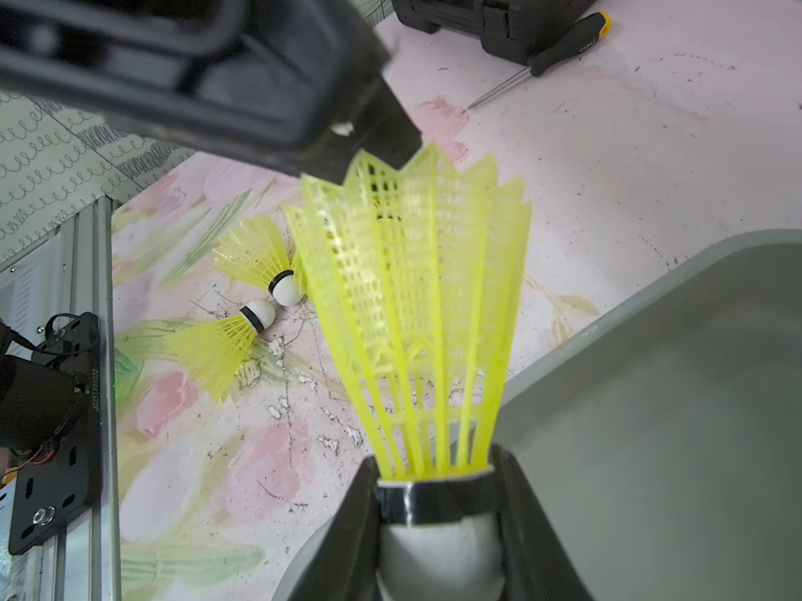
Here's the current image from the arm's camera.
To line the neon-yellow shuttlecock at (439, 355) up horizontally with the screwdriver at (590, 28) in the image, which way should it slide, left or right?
right
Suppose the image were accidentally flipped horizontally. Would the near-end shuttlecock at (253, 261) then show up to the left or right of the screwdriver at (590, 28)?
right
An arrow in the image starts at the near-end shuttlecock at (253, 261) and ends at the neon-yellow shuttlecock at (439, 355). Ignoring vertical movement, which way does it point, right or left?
right
